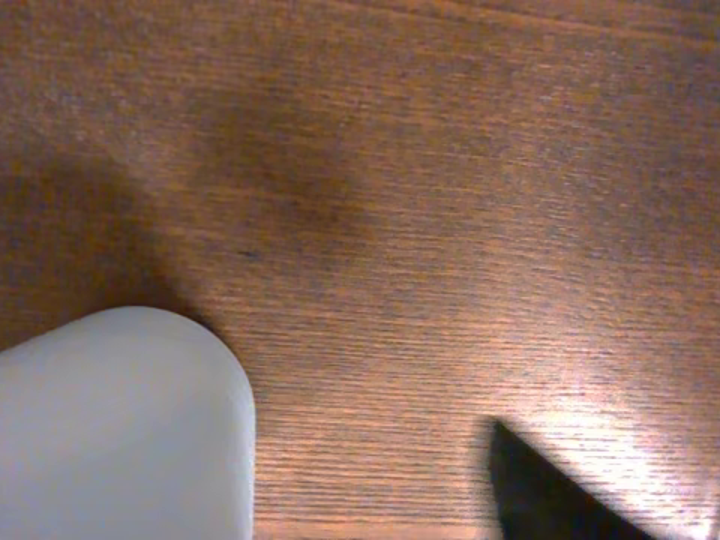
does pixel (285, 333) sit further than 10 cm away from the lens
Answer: yes
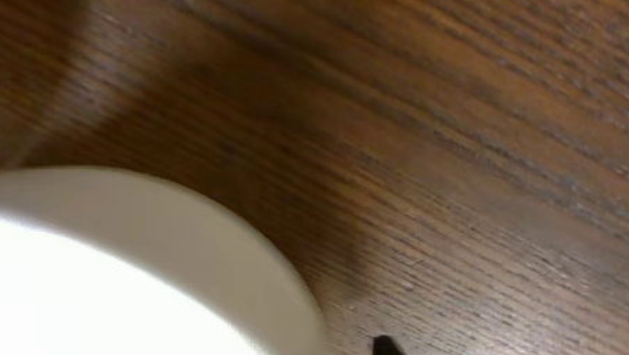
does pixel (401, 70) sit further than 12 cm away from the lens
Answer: no
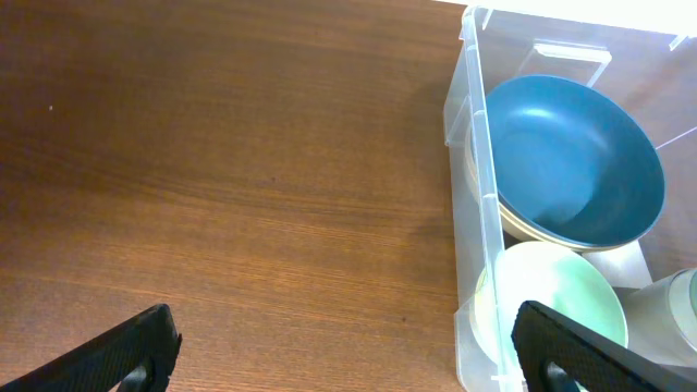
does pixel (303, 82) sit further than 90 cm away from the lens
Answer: no
